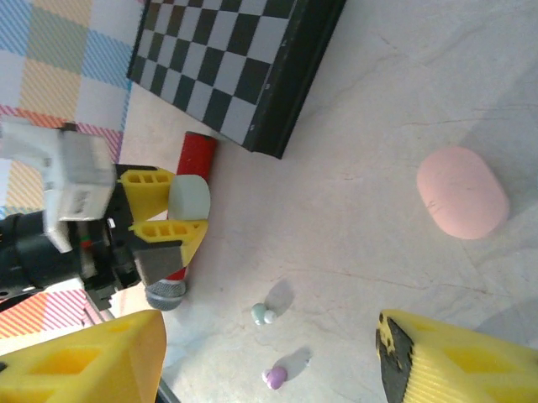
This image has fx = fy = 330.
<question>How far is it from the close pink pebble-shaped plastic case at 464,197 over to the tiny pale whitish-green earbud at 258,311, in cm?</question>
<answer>It's about 21.3 cm.</answer>
